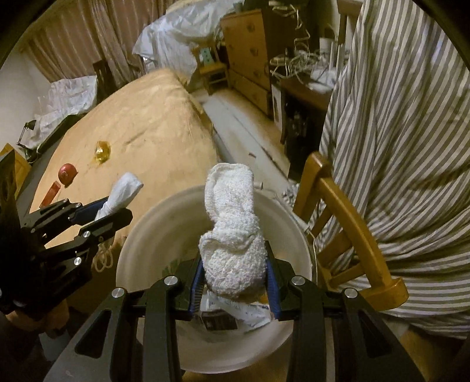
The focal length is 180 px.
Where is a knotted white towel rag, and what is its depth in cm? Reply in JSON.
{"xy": [232, 235], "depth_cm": 9.7}
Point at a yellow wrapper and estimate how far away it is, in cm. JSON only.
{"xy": [102, 150], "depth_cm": 43.0}
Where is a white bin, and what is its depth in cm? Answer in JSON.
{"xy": [141, 235], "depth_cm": 24.7}
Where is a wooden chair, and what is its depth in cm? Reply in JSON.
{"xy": [347, 220], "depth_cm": 22.9}
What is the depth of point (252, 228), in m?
0.104
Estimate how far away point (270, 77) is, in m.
0.916
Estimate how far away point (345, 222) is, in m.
0.231
